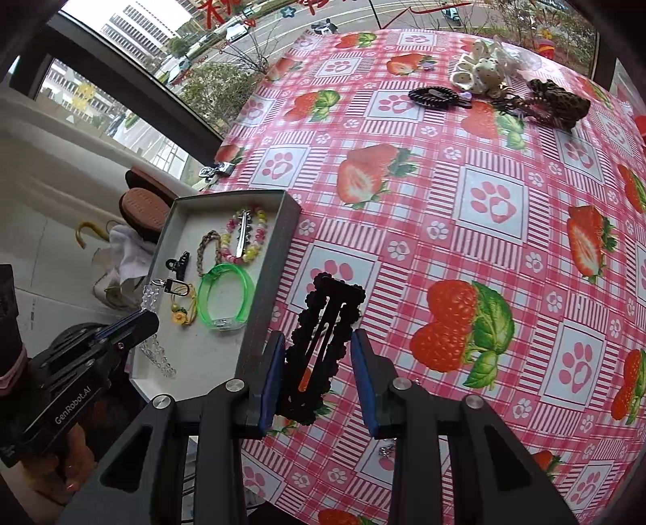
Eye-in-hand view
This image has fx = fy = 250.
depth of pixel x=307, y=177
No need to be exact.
about 11 inches
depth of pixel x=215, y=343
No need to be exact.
about 10 inches
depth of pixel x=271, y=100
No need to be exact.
about 14 inches
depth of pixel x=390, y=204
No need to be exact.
about 9 inches
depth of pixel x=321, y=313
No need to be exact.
about 5 inches
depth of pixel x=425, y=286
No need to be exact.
about 8 inches
